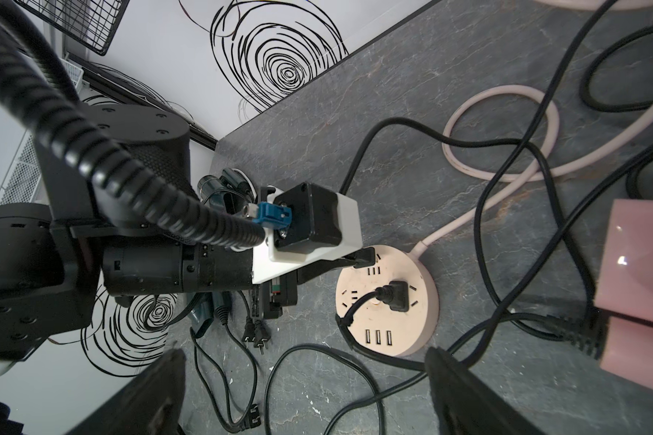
Prompt: How far ahead, along the approach direction, is the white power strip near (393, 332) from the gripper fingers?
Response: Around 112 mm

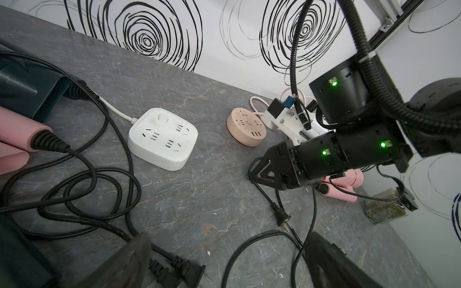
Prompt: How far ahead, along the approach direction, is the black plug near (189, 270) from the gripper fingers?
Response: Around 45 mm

